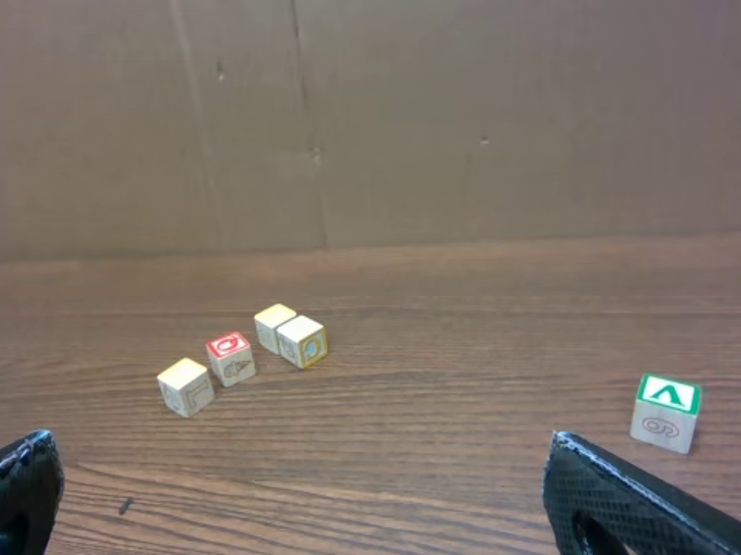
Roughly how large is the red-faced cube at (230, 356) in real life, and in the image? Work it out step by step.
Real span ≈ 4.1 cm
Edges: (222, 336), (240, 380)
Apparent span = sqrt((240 - 222)^2 + (380 - 336)^2) = 48 px
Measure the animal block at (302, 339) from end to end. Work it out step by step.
Real span ≈ 4.4 cm
Edges: (302, 316), (302, 367)
Apparent span = 367 - 316 = 51 px
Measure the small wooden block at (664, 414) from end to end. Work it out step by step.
Real span ≈ 3.9 cm
Edges: (657, 444), (674, 381)
Apparent span = sqrt((674 - 657)^2 + (444 - 381)^2) = 65 px
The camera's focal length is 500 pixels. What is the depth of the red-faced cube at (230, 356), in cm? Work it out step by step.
Depth = focal length * real span / apparent span = 500 * 4.1 / 48 = 42.7 cm
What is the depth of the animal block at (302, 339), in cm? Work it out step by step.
Depth = focal length * real span / apparent span = 500 * 4.4 / 51 = 43.1 cm
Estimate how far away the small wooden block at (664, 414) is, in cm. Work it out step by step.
Depth = focal length * real span / apparent span = 500 * 3.9 / 65 = 30.0 cm
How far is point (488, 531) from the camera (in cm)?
27.1
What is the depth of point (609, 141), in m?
0.520
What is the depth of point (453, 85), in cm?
53.6
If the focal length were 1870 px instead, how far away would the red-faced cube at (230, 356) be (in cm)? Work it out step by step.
Depth = focal length * real span / apparent span = 1870 * 4.1 / 48 = 159.7 cm
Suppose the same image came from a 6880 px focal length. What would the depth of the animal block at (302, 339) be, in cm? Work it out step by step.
Depth = focal length * real span / apparent span = 6880 * 4.4 / 51 = 593.6 cm
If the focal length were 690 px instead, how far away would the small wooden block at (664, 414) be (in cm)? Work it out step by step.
Depth = focal length * real span / apparent span = 690 * 3.9 / 65 = 41.4 cm
